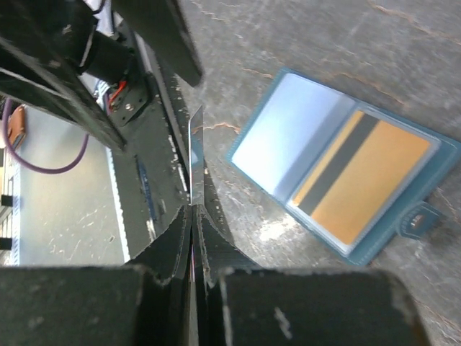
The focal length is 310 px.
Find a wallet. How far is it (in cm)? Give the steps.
Position in the image: (346, 162)
Edges: (241, 132), (439, 217)
Span in pixels = √((439 − 241)² + (217 − 132)²) = 215 px
Real span ≈ 16.8 cm
Depth = focal length × real span / span in pixels = 310 × 16.8 / 215 = 24.2 cm
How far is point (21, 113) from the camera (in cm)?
79.0
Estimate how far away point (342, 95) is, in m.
0.24
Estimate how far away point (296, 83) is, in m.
0.27
